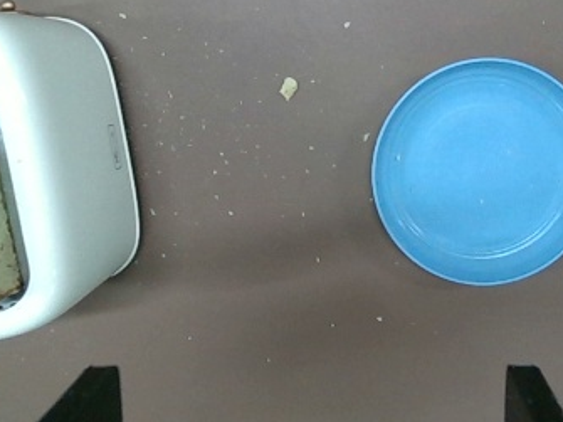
Question: left or right: gripper position relative to the blue plate located at column 486, row 168 in the image?
Answer: left

Question: Given the location of the blue plate located at column 486, row 168, what camera-frame translation (left/right, up/down, forward/back) would bring the white toaster located at column 66, row 143 to it?
Answer: right: 318mm; down: 24mm; forward: 127mm

